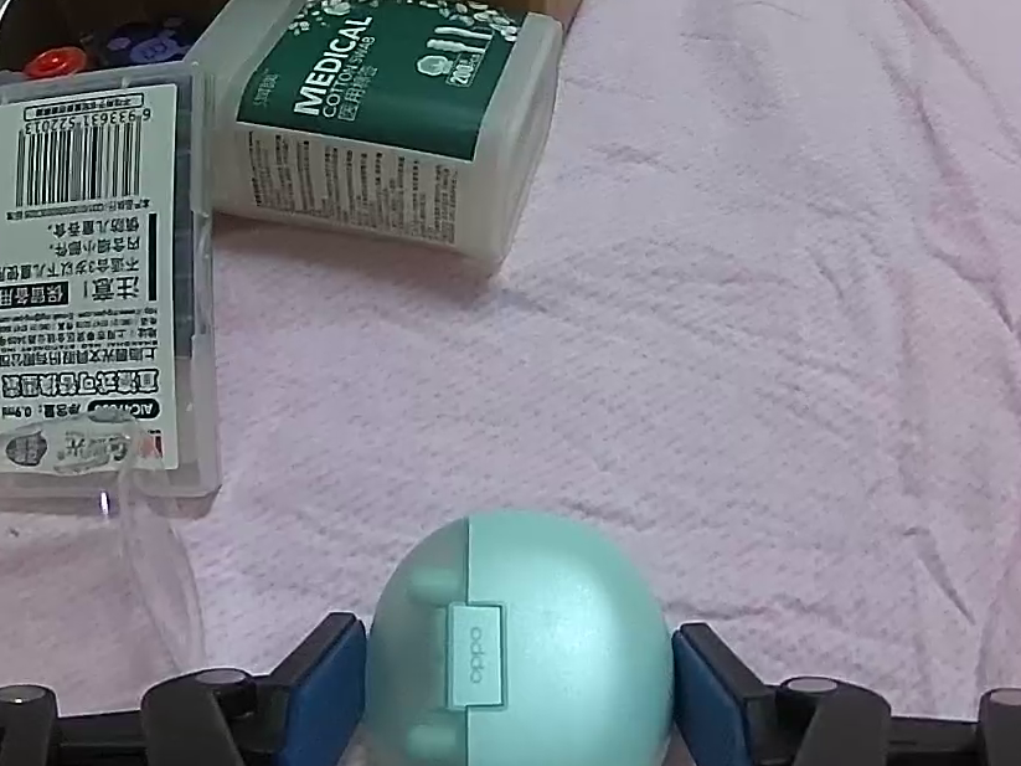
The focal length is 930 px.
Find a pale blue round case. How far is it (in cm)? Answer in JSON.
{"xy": [521, 682], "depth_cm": 13.0}
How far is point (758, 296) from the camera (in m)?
0.209
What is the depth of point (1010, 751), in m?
0.082
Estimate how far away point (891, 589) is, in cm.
17.0
